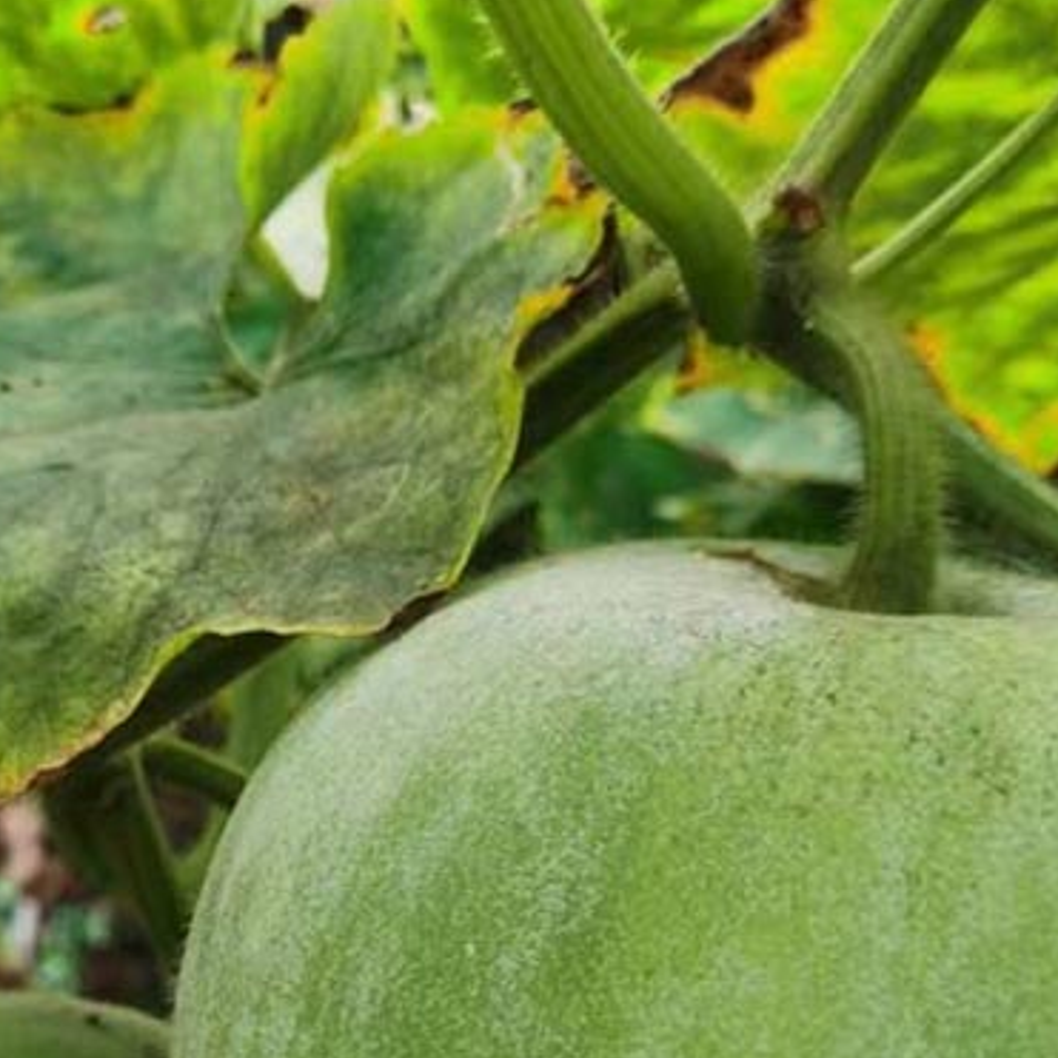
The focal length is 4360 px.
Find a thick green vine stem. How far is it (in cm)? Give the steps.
Pixel: (879, 414)
Edge pixels: (817, 238), (925, 611)
Apparent size = sqrt((925 - 817)^2 + (611 - 238)^2) = 388 px
True size: about 6.0 cm
Distance = focal length * true size / apparent size = 4360 * 6.0 / 388 = 67.4 cm
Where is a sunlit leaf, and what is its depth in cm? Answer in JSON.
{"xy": [24, 454], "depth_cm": 72.9}
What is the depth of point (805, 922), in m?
0.61
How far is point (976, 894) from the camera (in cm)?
60.9
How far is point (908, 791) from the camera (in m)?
0.62
